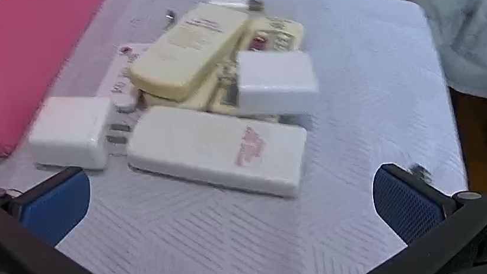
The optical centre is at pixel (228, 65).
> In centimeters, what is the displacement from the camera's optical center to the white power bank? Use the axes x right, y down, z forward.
(-0.9, 5.1, 29.8)
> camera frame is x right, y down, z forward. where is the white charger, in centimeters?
(-10.9, 4.0, 29.1)
